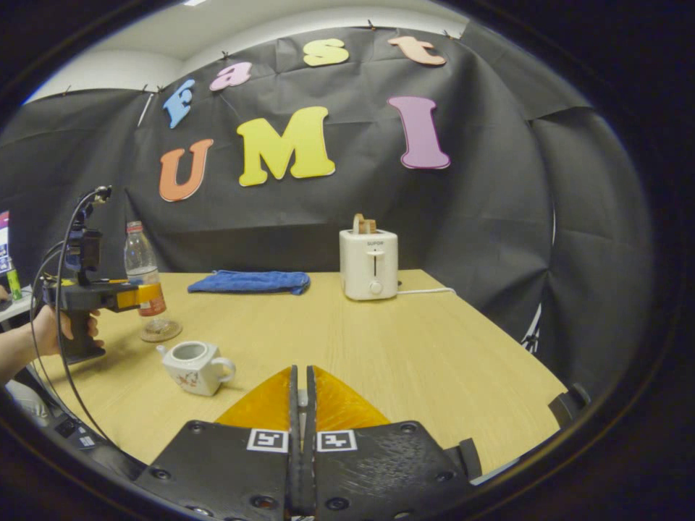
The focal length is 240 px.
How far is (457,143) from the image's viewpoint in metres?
0.58

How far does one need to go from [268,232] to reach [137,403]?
69.3 centimetres

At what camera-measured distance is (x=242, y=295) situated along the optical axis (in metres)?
0.58

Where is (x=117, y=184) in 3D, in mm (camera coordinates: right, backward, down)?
(-1142, -667, -477)

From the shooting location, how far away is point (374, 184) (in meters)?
0.67

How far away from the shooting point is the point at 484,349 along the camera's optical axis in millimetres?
296

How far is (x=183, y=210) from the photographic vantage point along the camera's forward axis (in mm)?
765

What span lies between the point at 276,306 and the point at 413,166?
1.919 ft

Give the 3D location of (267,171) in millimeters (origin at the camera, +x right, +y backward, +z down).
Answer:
(-269, -726, -360)

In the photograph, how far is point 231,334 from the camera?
14.23 inches

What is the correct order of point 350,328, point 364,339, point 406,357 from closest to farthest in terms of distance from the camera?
point 406,357 < point 364,339 < point 350,328

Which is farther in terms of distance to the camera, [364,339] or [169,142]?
[169,142]

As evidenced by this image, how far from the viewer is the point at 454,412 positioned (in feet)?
0.58

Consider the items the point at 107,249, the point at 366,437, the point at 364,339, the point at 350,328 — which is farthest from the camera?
the point at 107,249

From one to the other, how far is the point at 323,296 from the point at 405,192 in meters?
0.42

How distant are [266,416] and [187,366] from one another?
174mm

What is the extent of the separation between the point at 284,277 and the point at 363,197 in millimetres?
370

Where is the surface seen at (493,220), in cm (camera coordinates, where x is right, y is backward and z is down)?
(47.6, -62.5, -14.5)

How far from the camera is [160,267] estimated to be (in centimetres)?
82.6

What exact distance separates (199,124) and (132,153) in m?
0.49

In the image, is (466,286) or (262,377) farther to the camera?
(466,286)

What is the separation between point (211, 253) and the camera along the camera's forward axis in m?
0.79

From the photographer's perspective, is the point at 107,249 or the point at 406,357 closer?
the point at 406,357
